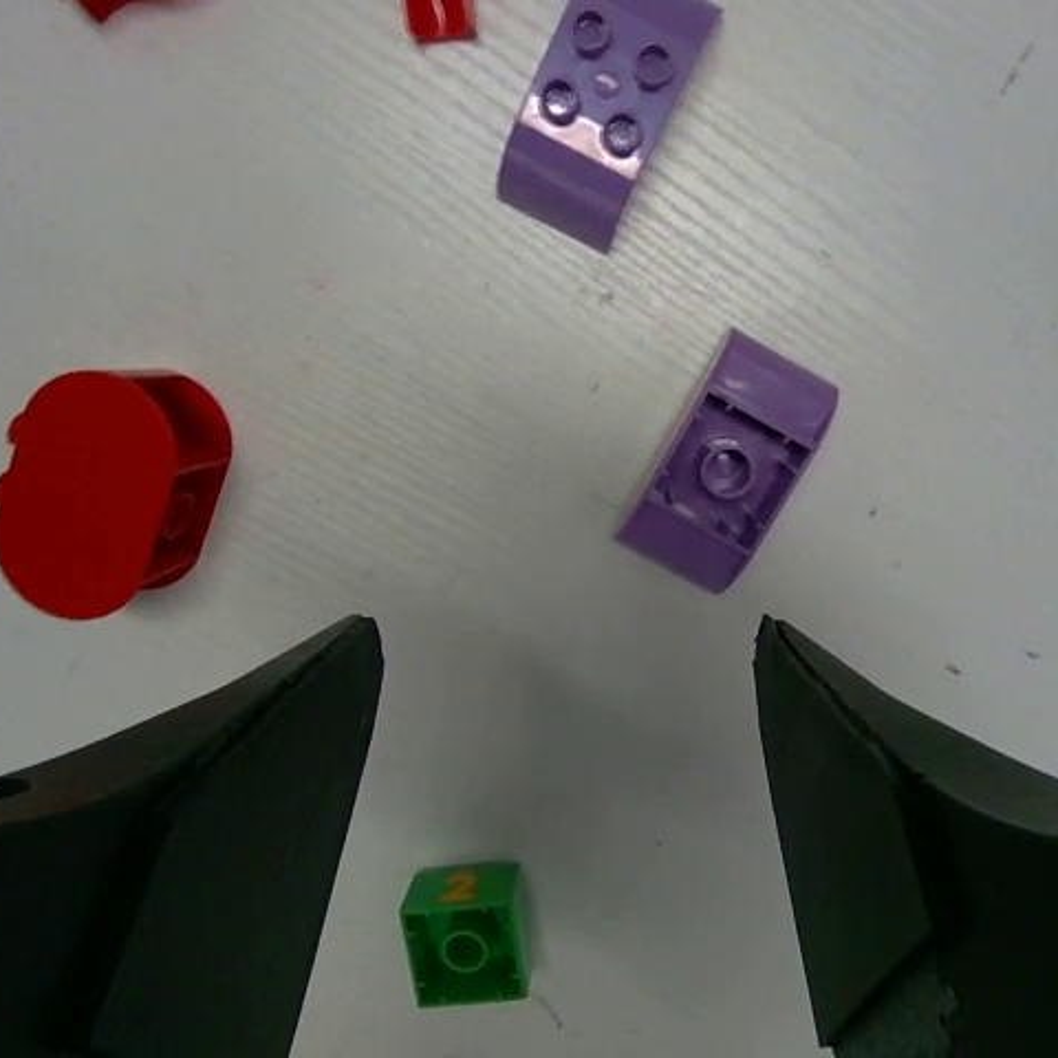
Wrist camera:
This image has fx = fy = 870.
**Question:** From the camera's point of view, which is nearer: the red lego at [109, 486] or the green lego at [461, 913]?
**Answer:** the red lego

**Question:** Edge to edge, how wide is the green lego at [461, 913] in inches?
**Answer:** 1.3 inches

